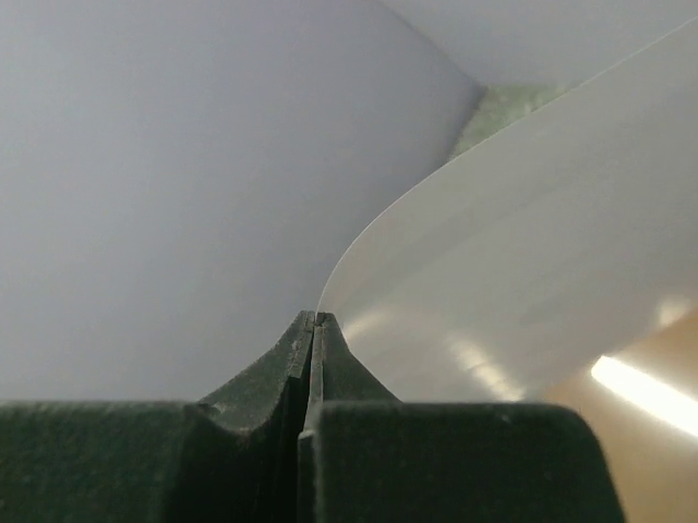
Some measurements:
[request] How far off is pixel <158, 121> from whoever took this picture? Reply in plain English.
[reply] Maybe 735 mm.
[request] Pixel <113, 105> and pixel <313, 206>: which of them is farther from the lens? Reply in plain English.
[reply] Pixel <313, 206> is further away.
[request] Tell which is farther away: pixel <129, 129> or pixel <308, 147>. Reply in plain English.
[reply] It's pixel <308, 147>.
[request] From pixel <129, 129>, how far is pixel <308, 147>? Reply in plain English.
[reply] They're about 292 mm apart.
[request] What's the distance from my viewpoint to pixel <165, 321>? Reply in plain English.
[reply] It's 834 mm away.
